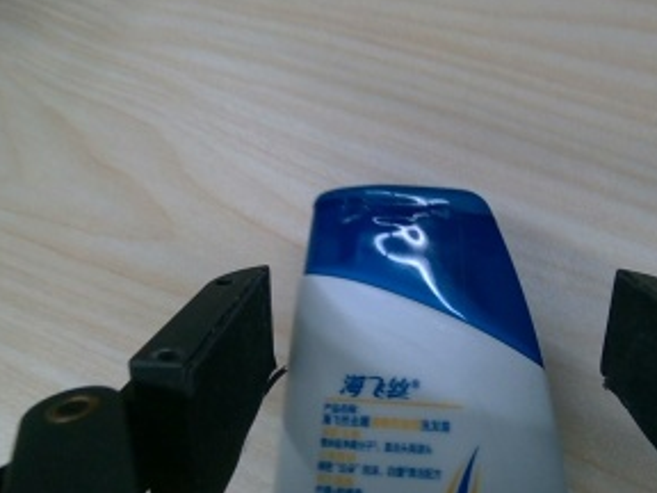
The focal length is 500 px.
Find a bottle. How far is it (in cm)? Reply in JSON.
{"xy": [420, 375], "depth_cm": 9.0}
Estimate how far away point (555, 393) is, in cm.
12.2
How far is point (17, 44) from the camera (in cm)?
17.1
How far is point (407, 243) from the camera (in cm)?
9.9
